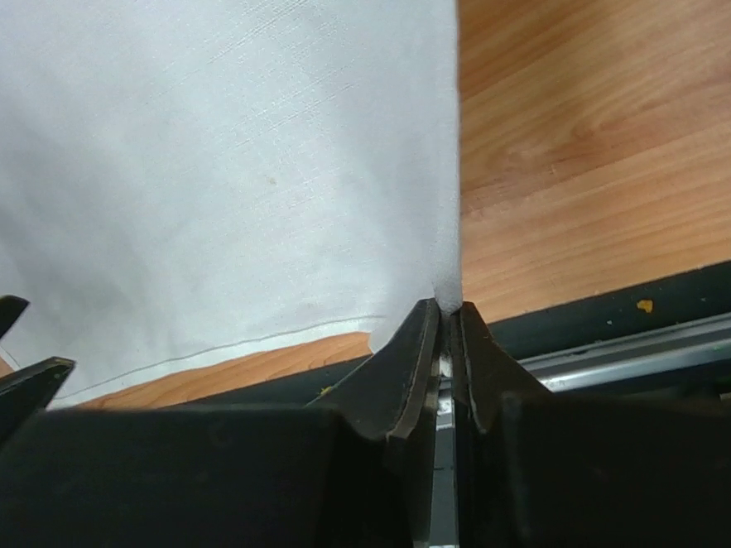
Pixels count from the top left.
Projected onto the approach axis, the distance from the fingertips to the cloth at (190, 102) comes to 135 millimeters.
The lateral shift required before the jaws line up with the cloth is 122 millimeters to the left.
